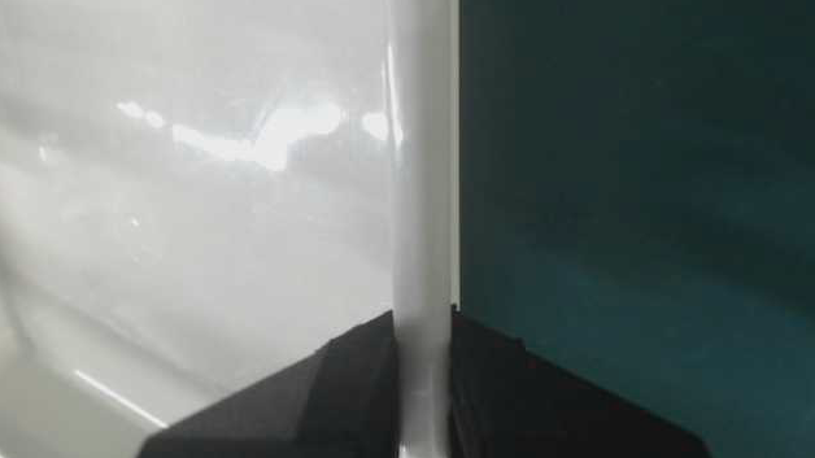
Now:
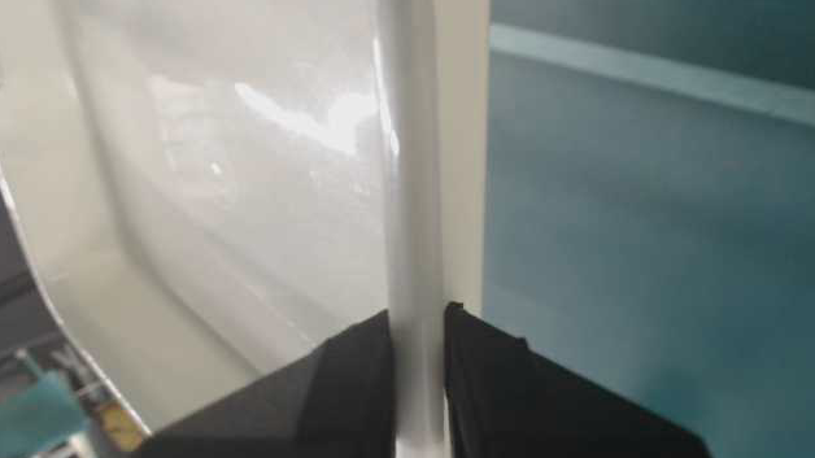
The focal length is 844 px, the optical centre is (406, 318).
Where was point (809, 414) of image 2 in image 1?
out of view
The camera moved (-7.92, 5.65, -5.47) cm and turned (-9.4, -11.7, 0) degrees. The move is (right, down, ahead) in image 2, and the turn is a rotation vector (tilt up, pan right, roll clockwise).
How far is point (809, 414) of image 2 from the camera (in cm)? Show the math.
Same point in image 1: out of view, so can't triangulate
Estimated depth ≈ 35.9 cm
